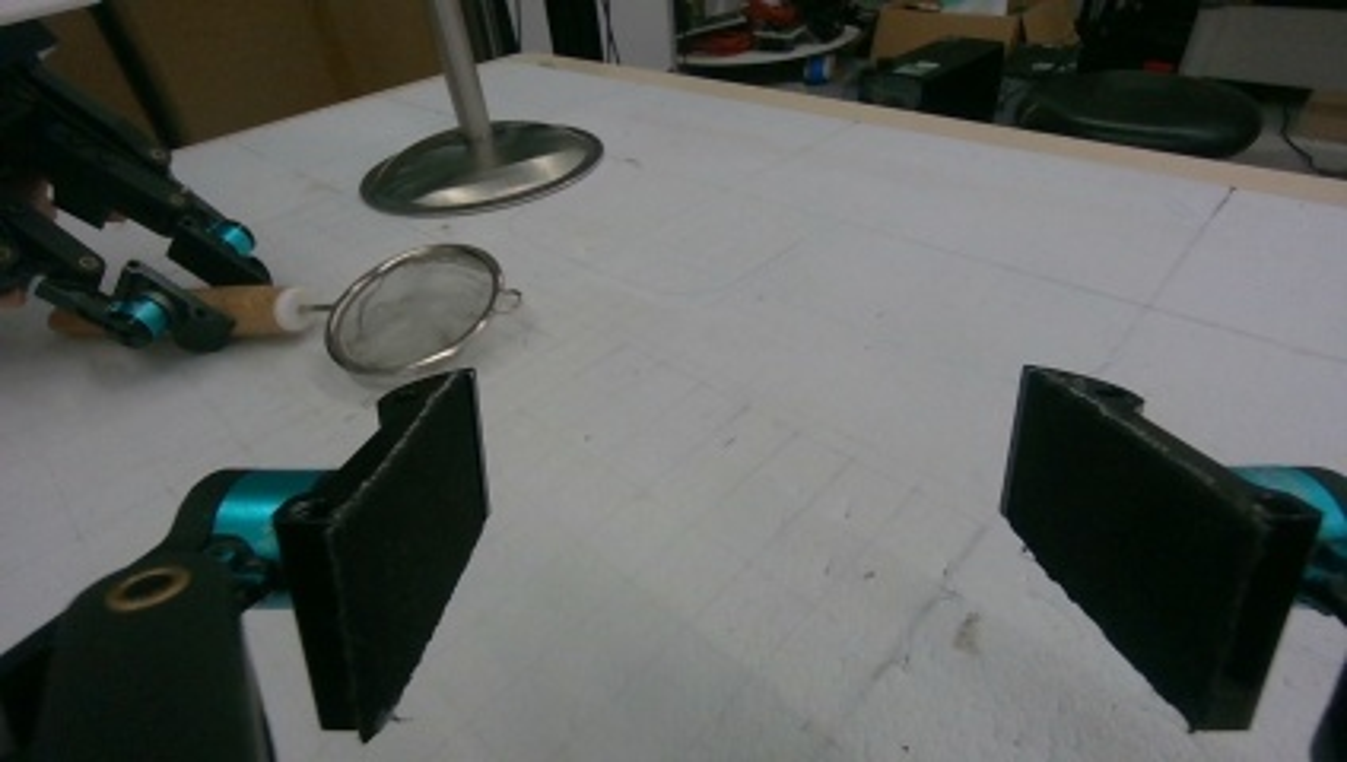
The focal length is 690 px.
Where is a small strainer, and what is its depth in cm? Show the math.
Position in the image: (417, 306)
Edges: (341, 364), (489, 254)
Span in pixels = √((489 - 341)² + (364 - 254)²) = 184 px
Actual span ≈ 7.5 cm
Distance from the camera = focal length × actual span / span in pixels = 690 × 7.5 / 184 = 28.1 cm
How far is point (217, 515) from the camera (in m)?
0.068
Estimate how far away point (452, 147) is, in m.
0.439
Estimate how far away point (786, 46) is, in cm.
284.7
